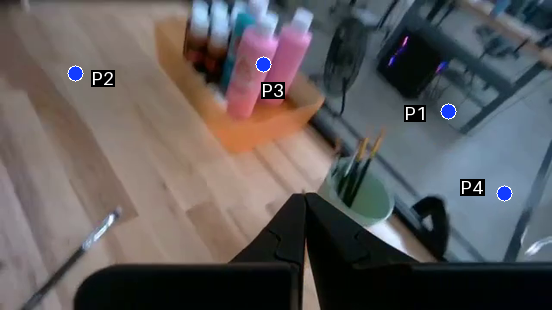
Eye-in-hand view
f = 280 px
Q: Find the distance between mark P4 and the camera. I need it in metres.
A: 2.239
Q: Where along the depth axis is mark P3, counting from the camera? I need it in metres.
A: 0.387
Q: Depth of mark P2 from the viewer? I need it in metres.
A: 0.399
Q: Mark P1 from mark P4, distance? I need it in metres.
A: 0.947
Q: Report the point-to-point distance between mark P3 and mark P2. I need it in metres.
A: 0.273
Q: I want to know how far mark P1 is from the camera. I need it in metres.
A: 2.805
